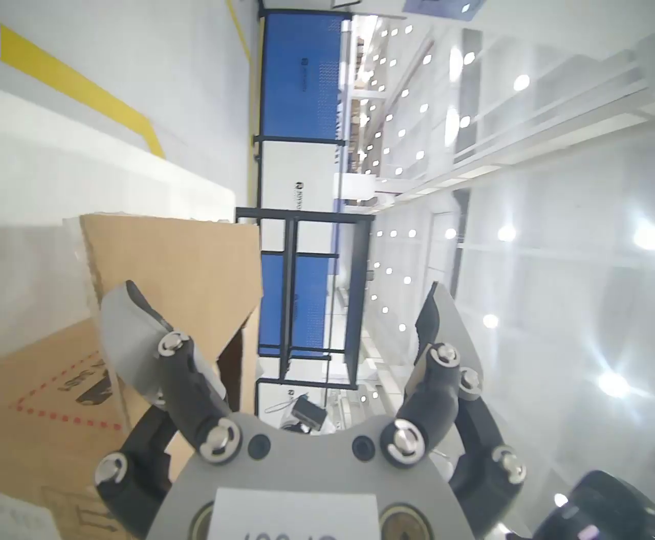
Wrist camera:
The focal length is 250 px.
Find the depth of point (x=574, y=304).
120.5 inches
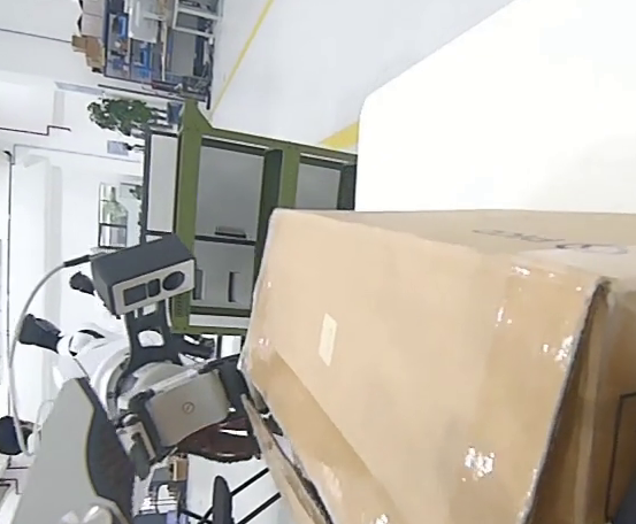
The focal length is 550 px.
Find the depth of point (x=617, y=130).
13.3 inches
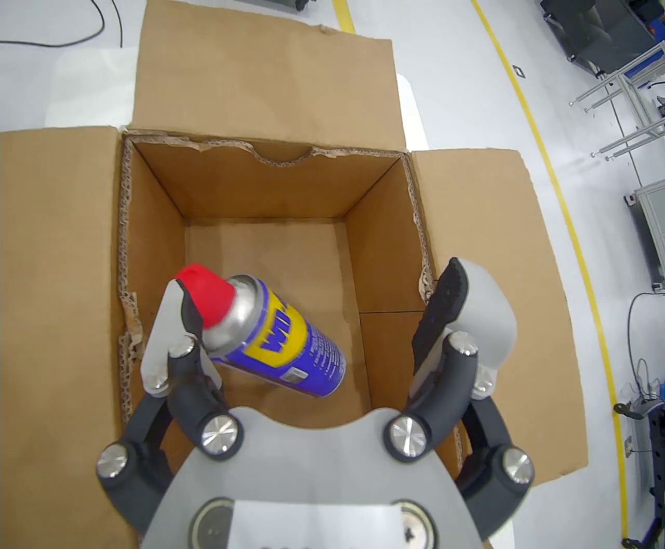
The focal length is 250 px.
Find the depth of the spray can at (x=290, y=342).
7.0 inches
